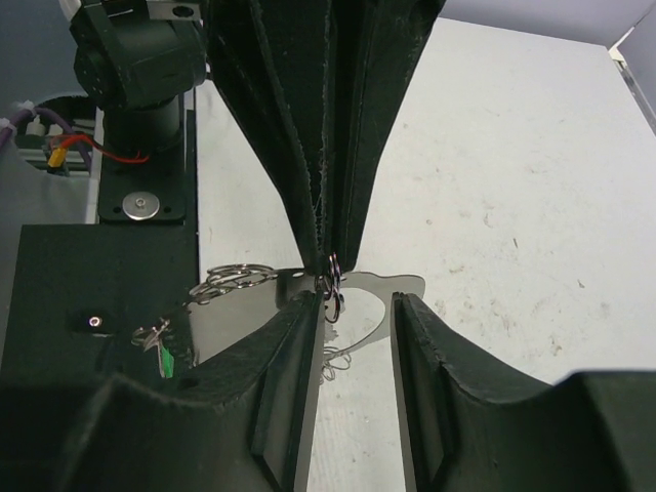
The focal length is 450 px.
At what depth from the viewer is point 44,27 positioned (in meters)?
0.478

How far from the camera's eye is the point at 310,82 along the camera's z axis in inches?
4.18

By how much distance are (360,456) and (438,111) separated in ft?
1.390

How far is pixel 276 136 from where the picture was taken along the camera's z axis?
13.4 centimetres

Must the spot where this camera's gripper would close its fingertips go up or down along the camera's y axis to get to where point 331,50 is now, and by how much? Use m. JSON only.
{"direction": "up", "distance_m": 0.065}

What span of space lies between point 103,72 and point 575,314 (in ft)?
1.649

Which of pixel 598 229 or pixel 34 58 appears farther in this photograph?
pixel 598 229

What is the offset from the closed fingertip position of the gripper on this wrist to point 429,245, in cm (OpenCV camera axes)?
(10.0, -1.9, 32.1)

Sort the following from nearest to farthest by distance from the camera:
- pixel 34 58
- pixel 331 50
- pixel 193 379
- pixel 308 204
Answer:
1. pixel 193 379
2. pixel 331 50
3. pixel 308 204
4. pixel 34 58

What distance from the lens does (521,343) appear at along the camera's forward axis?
0.442 m

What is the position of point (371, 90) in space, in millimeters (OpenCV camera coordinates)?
(11, -39, 111)

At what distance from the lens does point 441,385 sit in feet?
0.234

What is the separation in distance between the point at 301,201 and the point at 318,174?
0.010 m

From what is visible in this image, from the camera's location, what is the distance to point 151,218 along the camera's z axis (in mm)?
402

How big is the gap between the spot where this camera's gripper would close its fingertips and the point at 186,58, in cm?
27.6

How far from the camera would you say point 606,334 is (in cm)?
47.4

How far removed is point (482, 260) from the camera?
18.83 inches

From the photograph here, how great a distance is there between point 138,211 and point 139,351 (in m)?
0.122

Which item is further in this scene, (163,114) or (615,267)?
(615,267)

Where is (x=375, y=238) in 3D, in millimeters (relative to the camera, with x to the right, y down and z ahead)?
(50, -8, 458)

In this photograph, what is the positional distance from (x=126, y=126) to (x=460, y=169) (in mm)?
362

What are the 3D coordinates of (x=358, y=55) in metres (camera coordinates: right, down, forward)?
(0.007, -0.045, 0.105)

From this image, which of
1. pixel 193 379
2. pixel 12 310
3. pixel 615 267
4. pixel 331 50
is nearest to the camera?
pixel 193 379

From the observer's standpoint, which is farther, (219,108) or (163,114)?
(219,108)

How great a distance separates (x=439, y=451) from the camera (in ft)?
0.213

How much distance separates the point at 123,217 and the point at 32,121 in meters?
0.131

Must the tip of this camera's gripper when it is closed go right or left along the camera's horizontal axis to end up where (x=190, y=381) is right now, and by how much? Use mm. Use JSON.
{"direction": "left", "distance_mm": 33}
